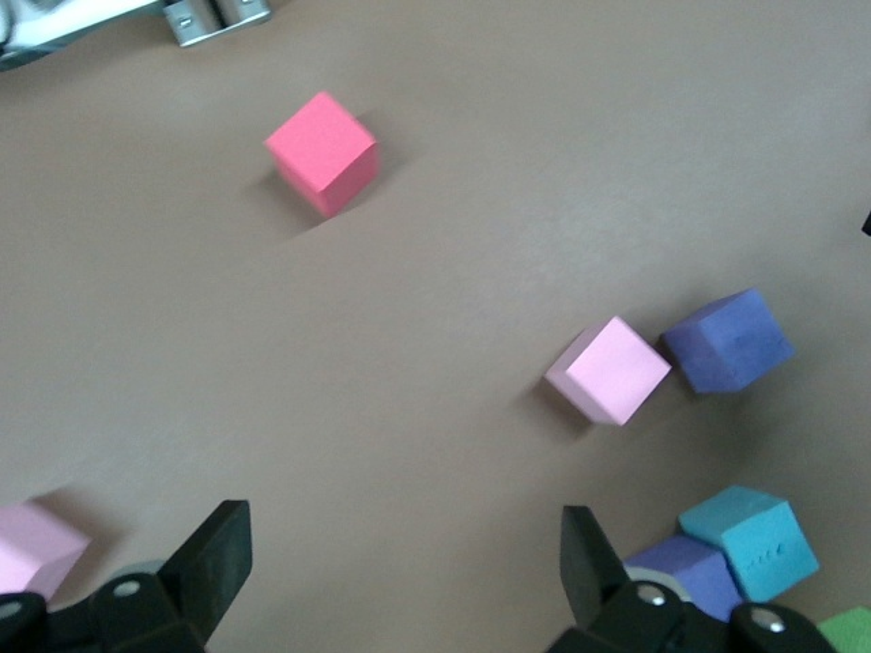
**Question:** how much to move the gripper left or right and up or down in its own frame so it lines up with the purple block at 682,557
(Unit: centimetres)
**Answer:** The gripper should go 19.9 cm right and 13.4 cm down.

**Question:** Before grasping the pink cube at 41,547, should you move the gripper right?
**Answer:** No.

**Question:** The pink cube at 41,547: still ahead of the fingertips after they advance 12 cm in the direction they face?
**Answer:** Yes.

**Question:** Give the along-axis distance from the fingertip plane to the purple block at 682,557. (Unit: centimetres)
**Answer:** The purple block at 682,557: 23.4 cm.

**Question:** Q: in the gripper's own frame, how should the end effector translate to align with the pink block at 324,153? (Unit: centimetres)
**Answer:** Shift it 7.8 cm left and 17.8 cm up.

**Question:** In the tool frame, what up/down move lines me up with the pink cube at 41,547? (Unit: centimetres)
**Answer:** The up/down offset of the pink cube at 41,547 from the tool axis, in gripper coordinates, is 10.9 cm down.

